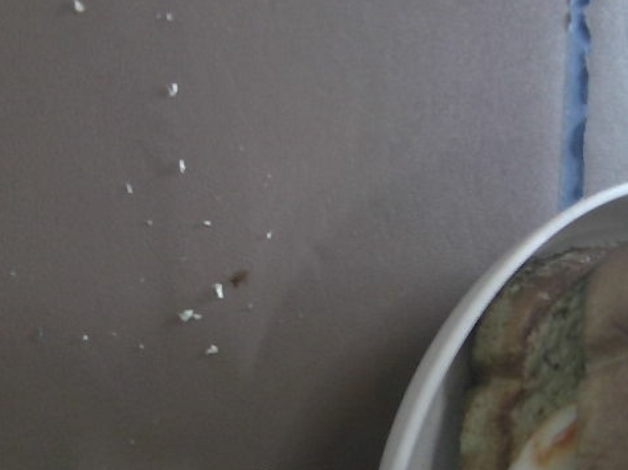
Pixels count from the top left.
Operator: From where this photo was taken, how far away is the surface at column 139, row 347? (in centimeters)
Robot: The depth is 15.8 centimeters.
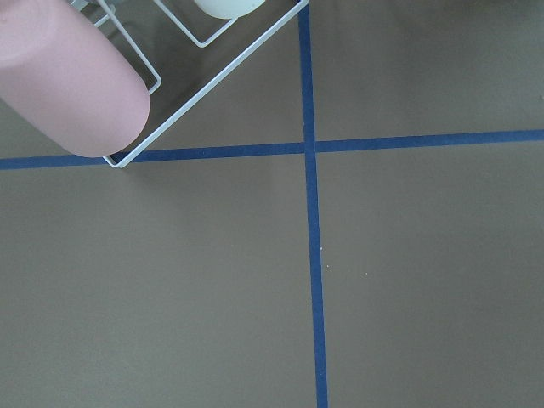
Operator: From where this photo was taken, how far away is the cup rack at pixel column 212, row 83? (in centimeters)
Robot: The depth is 34.9 centimeters.
